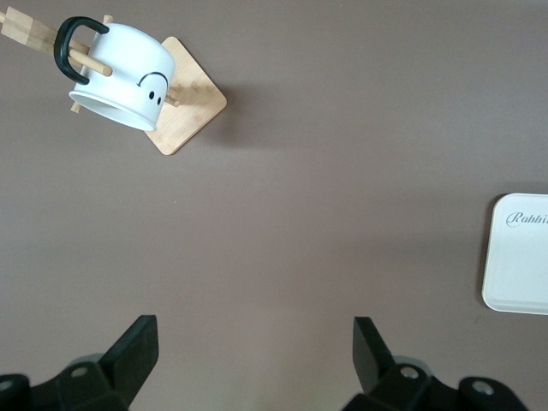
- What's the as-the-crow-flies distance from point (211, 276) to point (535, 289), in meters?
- approx. 0.609 meters
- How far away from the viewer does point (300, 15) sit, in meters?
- approx. 0.584 meters
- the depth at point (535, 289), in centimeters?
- approx. 60.2 centimeters
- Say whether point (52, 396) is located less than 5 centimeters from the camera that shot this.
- no
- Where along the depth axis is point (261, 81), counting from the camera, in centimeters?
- approx. 60.7 centimeters
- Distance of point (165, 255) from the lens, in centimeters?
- approx. 67.3 centimeters
